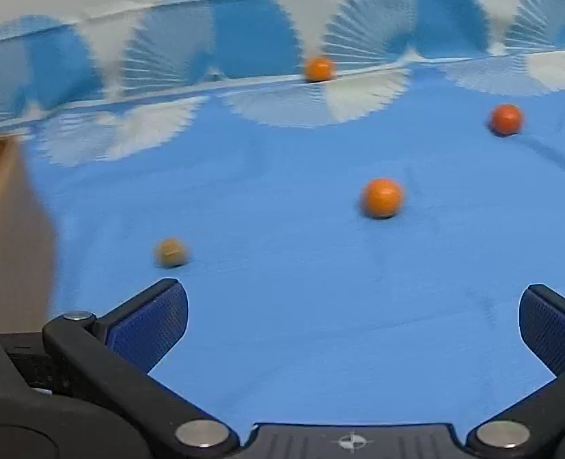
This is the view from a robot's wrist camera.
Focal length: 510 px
The additional distance from the camera to point (213, 98), beyond point (30, 235), is 27 centimeters.
Point (106, 236) has a depth from the camera of 51 centimeters.
Of point (297, 367) and point (118, 408), the one farther from the camera is point (297, 367).
Seen from the camera, point (134, 232) lies at a depth of 51 centimeters.
The camera sees point (290, 340) at a depth of 38 centimeters.
